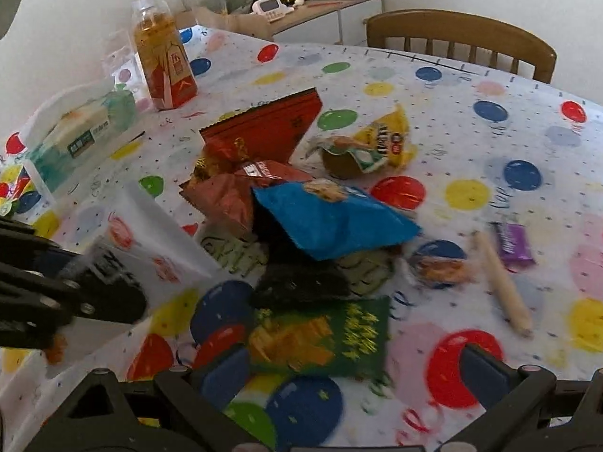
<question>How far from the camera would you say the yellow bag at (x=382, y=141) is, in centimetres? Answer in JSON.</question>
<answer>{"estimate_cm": 29}</answer>
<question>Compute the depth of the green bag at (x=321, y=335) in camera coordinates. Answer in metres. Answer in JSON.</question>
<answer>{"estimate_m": 0.19}</answer>
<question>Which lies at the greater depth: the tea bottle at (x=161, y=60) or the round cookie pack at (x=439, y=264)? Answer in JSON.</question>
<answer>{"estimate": "tea bottle"}</answer>
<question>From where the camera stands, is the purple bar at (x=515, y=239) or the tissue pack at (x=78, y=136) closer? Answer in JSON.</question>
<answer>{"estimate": "purple bar"}</answer>
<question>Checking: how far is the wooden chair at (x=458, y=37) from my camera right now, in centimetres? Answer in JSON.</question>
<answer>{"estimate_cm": 67}</answer>
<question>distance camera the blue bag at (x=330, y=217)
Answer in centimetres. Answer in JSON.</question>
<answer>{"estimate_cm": 18}</answer>
